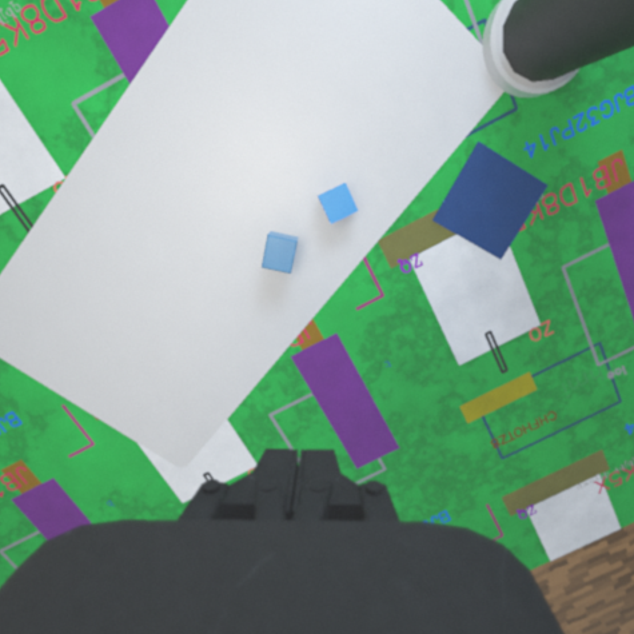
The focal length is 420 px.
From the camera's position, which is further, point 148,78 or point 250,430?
point 250,430

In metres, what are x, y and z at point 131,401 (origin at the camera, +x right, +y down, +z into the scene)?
(-0.190, 0.086, 0.449)

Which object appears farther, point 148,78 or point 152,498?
point 152,498

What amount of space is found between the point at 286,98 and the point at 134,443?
1.241 feet

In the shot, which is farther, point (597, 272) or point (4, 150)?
point (597, 272)

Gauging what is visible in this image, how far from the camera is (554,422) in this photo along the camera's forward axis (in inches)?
18.53

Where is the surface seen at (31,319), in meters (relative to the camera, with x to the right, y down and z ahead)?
(-0.274, 0.002, 0.422)

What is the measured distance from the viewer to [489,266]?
41.8cm

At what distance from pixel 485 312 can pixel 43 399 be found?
0.459 metres

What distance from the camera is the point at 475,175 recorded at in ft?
1.280

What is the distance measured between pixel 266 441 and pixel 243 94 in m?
0.344

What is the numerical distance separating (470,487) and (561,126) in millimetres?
397

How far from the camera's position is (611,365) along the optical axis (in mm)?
452

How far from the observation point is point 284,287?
41.9cm

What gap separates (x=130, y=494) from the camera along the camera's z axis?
48.1 centimetres

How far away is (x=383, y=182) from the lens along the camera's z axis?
0.392 m

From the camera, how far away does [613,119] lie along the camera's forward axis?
14.97 inches
